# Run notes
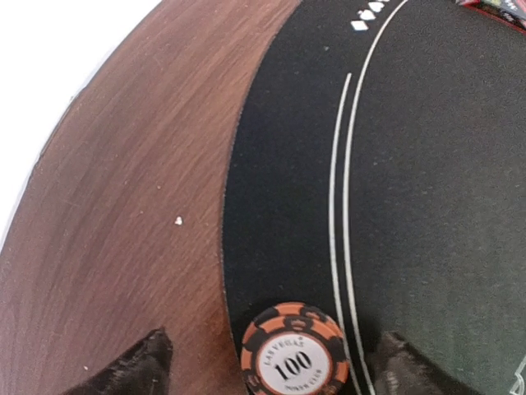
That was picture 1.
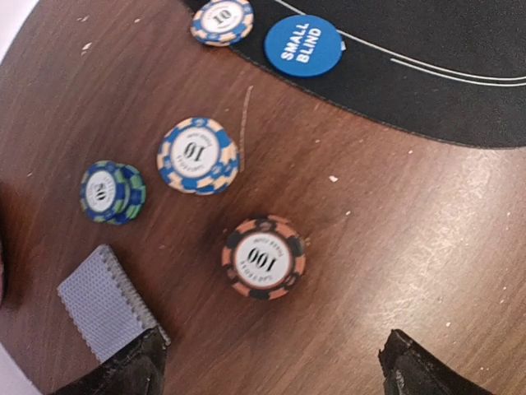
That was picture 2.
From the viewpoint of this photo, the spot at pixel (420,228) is 6.0 inches away.
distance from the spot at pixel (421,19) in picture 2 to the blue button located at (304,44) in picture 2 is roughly 3.7 inches
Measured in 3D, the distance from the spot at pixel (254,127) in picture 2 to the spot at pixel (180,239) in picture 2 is 3.3 inches.
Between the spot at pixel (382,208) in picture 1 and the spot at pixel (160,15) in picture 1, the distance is 7.7 inches.
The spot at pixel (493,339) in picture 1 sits 3.3 inches from the camera.
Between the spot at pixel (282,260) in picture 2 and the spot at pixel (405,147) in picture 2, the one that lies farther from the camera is the spot at pixel (405,147) in picture 2.
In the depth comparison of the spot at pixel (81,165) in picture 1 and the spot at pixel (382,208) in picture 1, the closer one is the spot at pixel (382,208) in picture 1.
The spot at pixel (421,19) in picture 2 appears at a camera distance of 5.8 inches.
